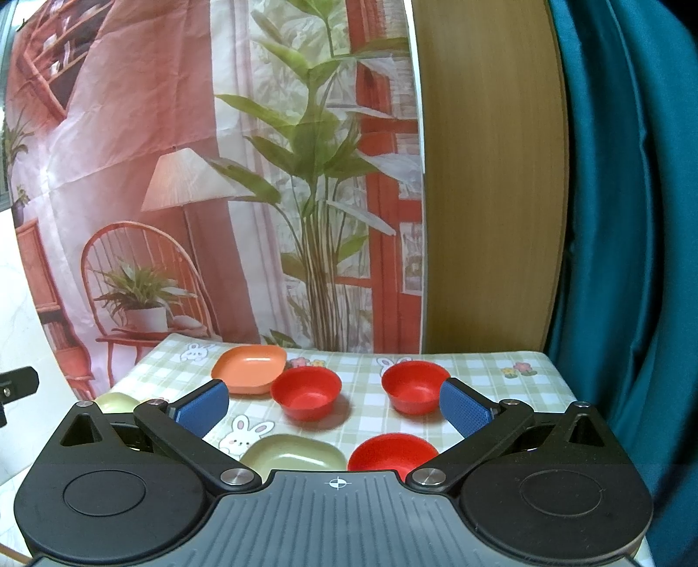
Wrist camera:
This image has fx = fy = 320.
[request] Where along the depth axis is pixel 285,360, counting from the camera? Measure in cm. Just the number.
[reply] 65.5
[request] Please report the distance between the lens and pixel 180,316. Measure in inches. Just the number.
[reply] 32.2
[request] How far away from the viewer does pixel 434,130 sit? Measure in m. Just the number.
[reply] 0.576
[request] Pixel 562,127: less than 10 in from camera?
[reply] no
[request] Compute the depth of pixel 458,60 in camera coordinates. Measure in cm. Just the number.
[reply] 49.4
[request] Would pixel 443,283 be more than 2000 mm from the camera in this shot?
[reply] no
